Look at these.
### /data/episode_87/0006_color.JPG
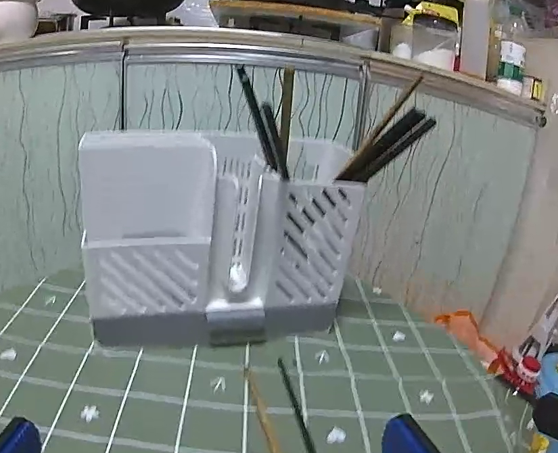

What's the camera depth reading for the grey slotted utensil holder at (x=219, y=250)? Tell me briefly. Estimated at 34.7 cm.
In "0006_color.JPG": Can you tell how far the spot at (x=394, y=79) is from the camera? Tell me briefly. Somewhere near 75.6 cm.
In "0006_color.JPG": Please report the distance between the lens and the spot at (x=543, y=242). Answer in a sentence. Its depth is about 80.0 cm.
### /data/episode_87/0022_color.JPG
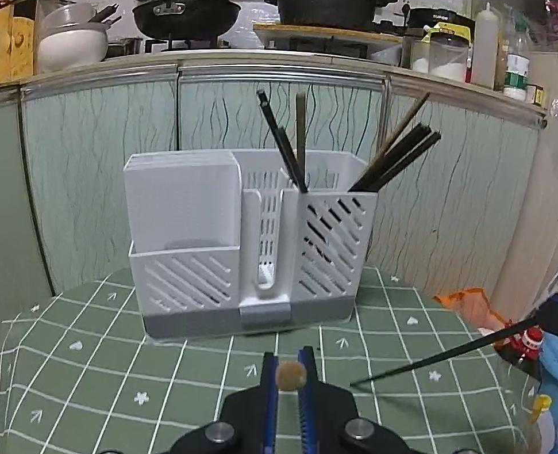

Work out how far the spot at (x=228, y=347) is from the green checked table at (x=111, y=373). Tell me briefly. About 12.6 cm.
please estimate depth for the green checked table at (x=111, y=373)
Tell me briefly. 30.1 cm.
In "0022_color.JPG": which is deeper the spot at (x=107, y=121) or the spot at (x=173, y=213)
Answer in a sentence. The spot at (x=107, y=121) is the more distant one.
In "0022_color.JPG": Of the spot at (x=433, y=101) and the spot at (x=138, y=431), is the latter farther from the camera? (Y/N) N
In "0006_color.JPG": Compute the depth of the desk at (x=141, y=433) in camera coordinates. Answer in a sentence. The camera is 26.2 cm from the desk at (x=141, y=433).
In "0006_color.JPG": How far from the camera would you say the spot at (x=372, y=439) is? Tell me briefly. About 29.4 cm from the camera.
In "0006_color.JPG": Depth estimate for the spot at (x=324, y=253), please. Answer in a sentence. I'd estimate 37.8 cm.
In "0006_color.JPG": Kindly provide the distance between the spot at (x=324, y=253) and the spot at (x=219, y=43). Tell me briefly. roughly 52.2 cm
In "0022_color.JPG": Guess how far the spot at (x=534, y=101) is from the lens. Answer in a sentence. The depth is 70.5 cm.
